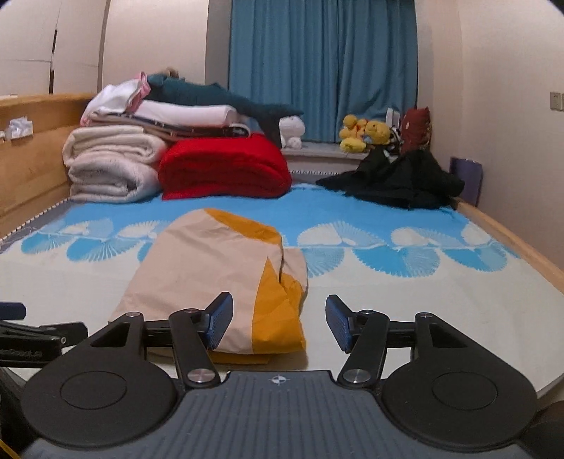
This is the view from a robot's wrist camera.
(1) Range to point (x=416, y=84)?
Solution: 182.4 cm
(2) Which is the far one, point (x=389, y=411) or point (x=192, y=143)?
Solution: point (x=192, y=143)
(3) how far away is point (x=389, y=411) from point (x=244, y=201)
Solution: 103.6 cm
